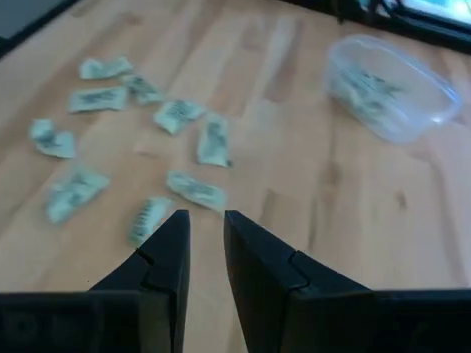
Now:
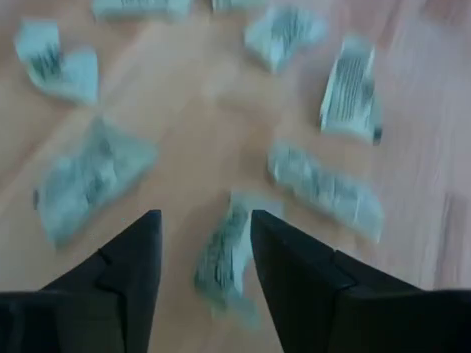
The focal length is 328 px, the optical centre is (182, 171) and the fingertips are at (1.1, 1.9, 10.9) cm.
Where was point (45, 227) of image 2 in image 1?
[50, 217]
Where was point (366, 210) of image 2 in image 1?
[217, 200]
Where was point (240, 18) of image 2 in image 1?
[151, 108]
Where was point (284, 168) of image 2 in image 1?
[175, 183]
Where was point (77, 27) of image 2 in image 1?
[61, 120]
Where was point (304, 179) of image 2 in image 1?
[185, 187]
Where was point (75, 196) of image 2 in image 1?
[65, 202]
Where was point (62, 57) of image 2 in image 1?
[54, 136]
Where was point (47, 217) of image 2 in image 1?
[51, 213]
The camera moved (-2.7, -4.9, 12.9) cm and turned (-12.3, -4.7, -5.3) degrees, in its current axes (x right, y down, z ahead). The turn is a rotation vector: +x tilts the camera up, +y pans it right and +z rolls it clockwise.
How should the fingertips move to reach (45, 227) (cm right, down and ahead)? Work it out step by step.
In image 1: (50, 217)
Lens distortion: small
With the camera's turn undone = (50, 217) rotated by (12.3, 4.7, 5.3) degrees = (80, 135)
Shift in y = 135 - 227 = -92 px
Pixels from centre = 135 - 171 = -36 px
Depth = (focal length * move down - pixels from centre * move ahead) / shift = (328 * (-4.9) - (-36) * 12.9) / (-92) = (-1607.2 - (-464.4)) / (-92) = -1142.8 / (-92) = 12.4 cm
Right of the camera = (x - centre x) * depth / focal length = (45 - 182) * 12.4 / 328 = -5.2 cm
Down from the camera = (y - centre y) * depth / focal length = (227 - 171) * 12.4 / 328 = 2.1 cm
Offset = (right, down, depth) - fingertips = (-5.2, 2.1, 12.4) - (1.1, 1.9, 10.9) = (-6.3, 0.2, 1.5) cm
Would the fingertips close on that exact spot? no
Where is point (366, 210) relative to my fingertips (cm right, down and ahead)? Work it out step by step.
In image 1: (217, 200)
Lens distortion: small
With the camera's turn undone = (217, 200) rotated by (12.3, 4.7, 5.3) degrees = (245, 134)
Shift in x = 245 - 366 = -121 px
Pixels from centre = 245 - 182 = 63 px
Depth = (focal length * move right - pixels from centre * move ahead) / shift = (328 * (-2.7) - 63 * 12.9) / (-121) = (-885.6 - 812.7) / (-121) = -1698.3 / (-121) = 14.0 cm
Right of the camera = (x - centre x) * depth / focal length = (366 - 182) * 14.0 / 328 = 7.9 cm
Down from the camera = (y - centre y) * depth / focal length = (210 - 171) * 14.0 / 328 = 1.7 cm
Offset = (right, down, depth) - fingertips = (7.9, 1.7, 14.0) - (1.1, 1.9, 10.9) = (6.8, -0.2, 3.1) cm
Would the fingertips close on that exact spot? no
